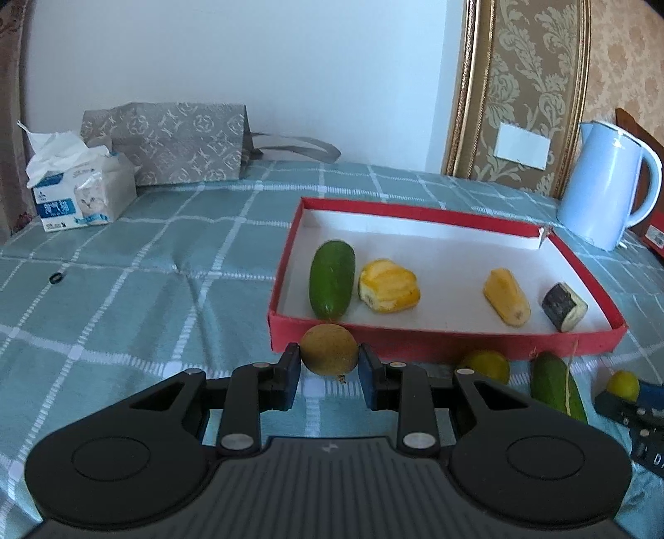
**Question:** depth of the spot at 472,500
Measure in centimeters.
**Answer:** About 4.2 centimetres.

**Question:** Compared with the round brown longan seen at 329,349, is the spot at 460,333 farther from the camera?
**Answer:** yes

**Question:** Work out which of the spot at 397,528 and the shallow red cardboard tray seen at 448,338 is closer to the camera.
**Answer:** The spot at 397,528 sits closer.

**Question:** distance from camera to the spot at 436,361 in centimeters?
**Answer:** Roughly 19.1 centimetres from the viewpoint.

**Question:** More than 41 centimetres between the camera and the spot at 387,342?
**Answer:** no

